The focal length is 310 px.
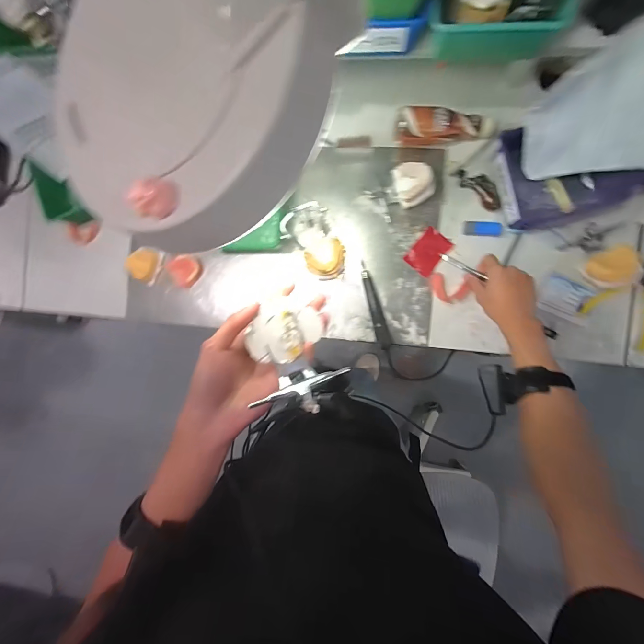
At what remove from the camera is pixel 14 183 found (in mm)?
668

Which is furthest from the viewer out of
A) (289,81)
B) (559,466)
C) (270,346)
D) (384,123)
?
(384,123)

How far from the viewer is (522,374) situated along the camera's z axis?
1.383 ft

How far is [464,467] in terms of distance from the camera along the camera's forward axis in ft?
4.115

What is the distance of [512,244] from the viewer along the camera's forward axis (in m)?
0.547

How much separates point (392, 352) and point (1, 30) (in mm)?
1260

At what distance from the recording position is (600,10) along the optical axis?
0.438m

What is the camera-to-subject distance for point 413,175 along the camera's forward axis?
1.790ft

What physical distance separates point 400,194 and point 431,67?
0.842 ft

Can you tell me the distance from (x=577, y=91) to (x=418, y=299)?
1.242 ft

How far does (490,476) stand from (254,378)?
1.220 metres

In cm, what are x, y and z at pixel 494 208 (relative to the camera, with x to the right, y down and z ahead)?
(30.2, -19.9, 54.4)

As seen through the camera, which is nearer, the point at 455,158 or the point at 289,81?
the point at 289,81

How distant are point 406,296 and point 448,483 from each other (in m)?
0.638

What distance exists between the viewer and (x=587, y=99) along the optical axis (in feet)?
1.516

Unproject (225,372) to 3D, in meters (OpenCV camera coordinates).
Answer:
(-0.086, 0.045, 0.277)

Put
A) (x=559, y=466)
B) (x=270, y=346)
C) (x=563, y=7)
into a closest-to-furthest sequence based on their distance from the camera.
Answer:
(x=270, y=346) < (x=559, y=466) < (x=563, y=7)

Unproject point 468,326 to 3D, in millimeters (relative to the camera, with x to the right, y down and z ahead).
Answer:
(266, 8, 566)

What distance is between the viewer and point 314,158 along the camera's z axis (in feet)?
1.925

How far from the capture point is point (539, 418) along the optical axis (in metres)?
0.378

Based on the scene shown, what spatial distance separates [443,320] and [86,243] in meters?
0.727

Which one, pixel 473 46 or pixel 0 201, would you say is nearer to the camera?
pixel 473 46

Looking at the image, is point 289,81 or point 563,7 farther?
point 563,7
